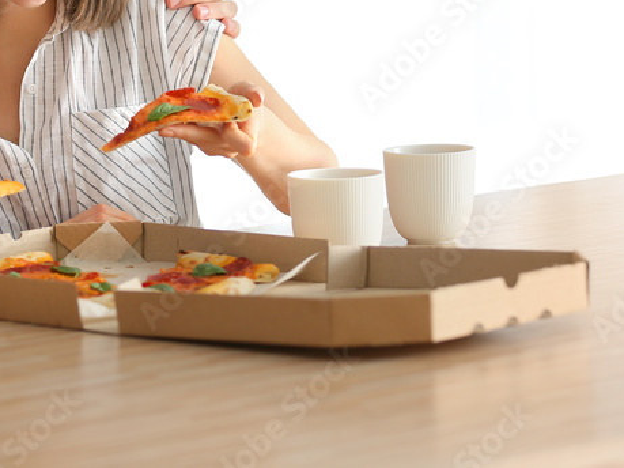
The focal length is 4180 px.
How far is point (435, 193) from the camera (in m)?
4.251
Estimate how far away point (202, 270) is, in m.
4.056
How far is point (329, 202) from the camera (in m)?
4.188
